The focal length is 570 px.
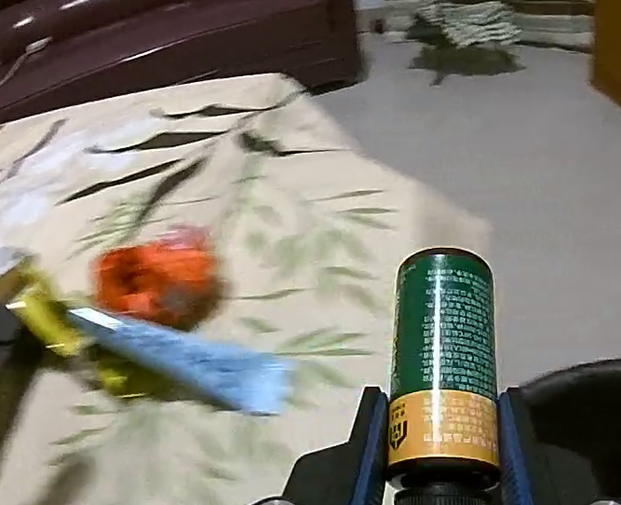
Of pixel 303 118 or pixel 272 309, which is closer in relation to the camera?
pixel 272 309

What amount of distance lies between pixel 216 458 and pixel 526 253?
3.490 feet

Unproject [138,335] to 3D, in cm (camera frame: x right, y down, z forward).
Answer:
(-6.6, 3.0, 21.0)

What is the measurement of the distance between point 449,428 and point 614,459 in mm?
311

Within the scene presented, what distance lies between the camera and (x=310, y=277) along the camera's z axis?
255 mm

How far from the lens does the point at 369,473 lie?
3.57 inches

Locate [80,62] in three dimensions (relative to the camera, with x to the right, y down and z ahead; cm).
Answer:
(-74.9, -58.0, 164.4)

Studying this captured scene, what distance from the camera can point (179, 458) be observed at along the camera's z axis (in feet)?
0.629

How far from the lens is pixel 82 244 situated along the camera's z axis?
12.35 inches

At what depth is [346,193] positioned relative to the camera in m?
0.304

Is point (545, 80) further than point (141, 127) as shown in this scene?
Yes

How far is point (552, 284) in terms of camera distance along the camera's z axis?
1053mm

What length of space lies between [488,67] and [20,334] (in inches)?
79.76

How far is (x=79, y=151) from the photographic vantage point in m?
0.458

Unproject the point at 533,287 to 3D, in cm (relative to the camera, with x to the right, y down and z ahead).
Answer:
(43.2, 6.8, 105.9)

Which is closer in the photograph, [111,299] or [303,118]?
[111,299]

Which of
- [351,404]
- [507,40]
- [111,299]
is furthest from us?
[507,40]

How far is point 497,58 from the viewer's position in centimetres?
201.3

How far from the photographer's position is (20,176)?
44.0 centimetres

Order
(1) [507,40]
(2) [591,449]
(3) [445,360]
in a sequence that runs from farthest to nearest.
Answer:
1. (1) [507,40]
2. (2) [591,449]
3. (3) [445,360]

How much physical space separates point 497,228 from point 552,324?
12.33 inches

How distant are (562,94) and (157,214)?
1718 millimetres

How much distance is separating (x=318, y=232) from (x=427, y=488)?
18.8 centimetres
